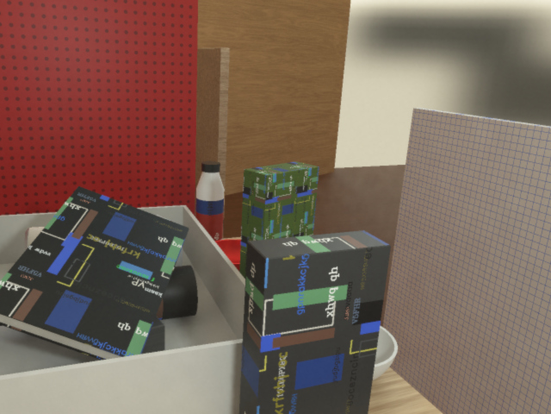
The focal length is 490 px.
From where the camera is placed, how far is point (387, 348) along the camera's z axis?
1.648 ft

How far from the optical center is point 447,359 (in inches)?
36.98

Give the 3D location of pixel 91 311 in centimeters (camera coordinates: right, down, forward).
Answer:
(-17.2, 9.8, 44.6)

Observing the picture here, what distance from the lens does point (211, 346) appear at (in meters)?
0.396

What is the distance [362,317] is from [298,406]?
0.280ft

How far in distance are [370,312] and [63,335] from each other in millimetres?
262

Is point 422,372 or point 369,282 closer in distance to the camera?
point 369,282

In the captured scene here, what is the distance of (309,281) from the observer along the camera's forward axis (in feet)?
1.162

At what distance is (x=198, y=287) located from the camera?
2.153 feet

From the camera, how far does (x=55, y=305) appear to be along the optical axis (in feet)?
1.428

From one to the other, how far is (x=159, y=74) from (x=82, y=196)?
1.748 feet

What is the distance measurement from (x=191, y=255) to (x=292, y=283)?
0.406m

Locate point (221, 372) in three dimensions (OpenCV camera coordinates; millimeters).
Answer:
(-45, 137, 405)

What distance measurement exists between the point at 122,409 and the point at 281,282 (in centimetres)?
16.7

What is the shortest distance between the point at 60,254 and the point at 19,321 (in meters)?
0.090

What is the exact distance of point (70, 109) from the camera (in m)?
0.968

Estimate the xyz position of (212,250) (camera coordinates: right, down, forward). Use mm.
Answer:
(-81, 55, 619)

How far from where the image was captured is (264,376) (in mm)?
362

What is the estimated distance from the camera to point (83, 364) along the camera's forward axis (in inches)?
14.14
